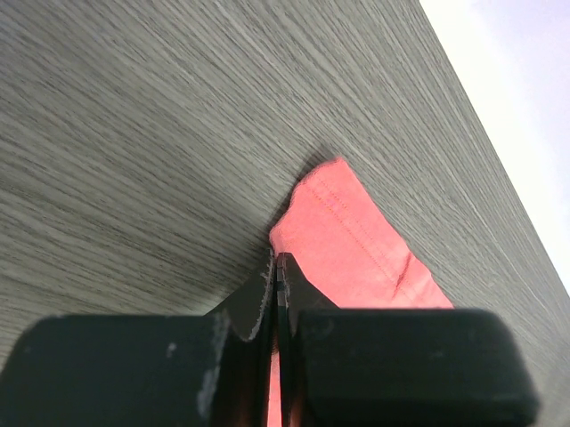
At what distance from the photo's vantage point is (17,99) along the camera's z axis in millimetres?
95

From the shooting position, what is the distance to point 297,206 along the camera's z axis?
0.15 meters

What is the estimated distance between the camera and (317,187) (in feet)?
0.52

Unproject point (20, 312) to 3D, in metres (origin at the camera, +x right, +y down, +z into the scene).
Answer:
(-0.081, 0.030, 0.106)

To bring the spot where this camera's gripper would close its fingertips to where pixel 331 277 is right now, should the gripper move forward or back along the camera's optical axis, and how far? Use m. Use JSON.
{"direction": "forward", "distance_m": 0.025}

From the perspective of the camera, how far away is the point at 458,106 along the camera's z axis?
0.683ft

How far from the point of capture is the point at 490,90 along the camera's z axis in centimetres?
21.4

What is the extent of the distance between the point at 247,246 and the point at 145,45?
81 millimetres

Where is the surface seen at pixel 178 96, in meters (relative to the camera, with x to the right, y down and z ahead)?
(-0.036, -0.040, 0.118)

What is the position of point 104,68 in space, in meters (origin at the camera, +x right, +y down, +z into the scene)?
(-0.055, -0.044, 0.105)

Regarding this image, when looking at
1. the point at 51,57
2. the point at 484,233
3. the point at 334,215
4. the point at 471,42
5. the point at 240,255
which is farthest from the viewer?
the point at 484,233

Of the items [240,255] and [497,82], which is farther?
[497,82]

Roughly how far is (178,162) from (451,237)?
19.0 cm

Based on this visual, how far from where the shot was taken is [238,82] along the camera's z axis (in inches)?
5.07

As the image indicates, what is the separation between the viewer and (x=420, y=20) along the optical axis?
17.5 centimetres

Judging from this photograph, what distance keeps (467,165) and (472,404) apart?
22.8cm

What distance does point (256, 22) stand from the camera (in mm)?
128

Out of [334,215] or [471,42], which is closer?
[334,215]

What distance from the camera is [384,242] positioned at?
190mm

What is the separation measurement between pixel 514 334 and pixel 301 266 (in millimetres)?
299

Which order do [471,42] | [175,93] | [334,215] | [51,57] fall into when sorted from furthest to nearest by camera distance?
[471,42]
[334,215]
[175,93]
[51,57]

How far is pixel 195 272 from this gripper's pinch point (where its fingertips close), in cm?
3.5

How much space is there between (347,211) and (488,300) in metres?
0.20

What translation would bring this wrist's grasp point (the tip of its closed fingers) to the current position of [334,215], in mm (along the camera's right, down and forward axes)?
(26, -18, 17)

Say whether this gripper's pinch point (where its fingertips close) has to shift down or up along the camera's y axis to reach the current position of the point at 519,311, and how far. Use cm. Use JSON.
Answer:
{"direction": "down", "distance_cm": 7.6}

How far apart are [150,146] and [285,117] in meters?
0.06
